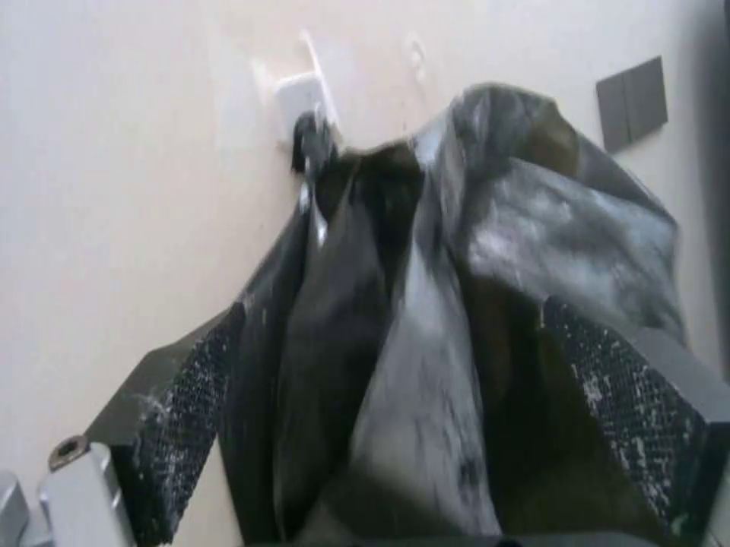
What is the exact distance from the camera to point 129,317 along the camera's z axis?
265 mm

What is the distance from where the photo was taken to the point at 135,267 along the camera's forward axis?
0.264 m

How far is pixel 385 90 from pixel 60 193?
0.821 ft

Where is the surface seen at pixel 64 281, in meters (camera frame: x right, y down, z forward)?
(-0.205, 0.003, 0.247)

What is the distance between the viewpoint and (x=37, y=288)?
244mm

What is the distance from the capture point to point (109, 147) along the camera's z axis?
0.819ft

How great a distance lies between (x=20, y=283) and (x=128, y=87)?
0.121m

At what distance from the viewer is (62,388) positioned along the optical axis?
0.253 m

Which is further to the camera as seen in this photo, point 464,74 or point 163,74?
point 464,74

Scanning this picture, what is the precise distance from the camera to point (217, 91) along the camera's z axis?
0.271 meters

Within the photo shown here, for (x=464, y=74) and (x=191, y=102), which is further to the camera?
(x=464, y=74)

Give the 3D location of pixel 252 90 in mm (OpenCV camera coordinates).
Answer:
(-87, -106, 281)

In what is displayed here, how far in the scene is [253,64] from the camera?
10.96 inches

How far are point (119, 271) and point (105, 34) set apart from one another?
4.74 inches

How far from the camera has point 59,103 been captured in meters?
0.238

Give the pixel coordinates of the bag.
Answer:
(426, 320)

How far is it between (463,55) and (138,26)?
0.918 feet

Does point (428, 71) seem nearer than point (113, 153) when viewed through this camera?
No
